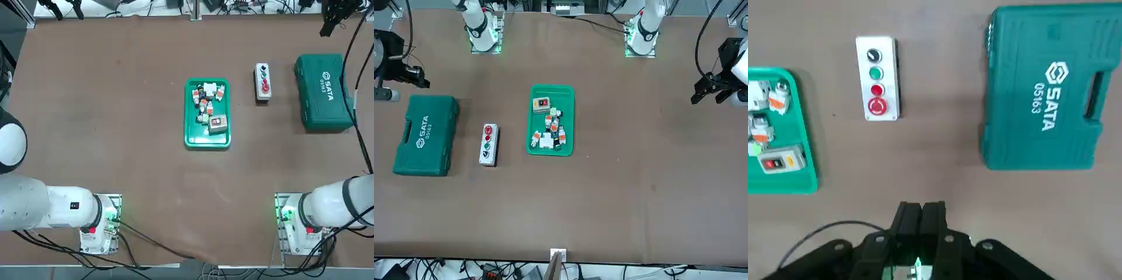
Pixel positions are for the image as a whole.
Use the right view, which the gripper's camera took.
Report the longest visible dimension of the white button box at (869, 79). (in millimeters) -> Approx. 169 mm.
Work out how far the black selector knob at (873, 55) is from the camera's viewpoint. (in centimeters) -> Approx. 43.7 cm.
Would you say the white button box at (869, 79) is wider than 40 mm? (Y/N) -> Y.
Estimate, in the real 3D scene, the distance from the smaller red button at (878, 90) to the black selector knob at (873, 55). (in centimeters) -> Approx. 6.7 cm.
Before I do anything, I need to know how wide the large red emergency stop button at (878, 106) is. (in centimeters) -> Approx. 3.9 cm.
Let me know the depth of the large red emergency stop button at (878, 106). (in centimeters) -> Approx. 47.5 cm.
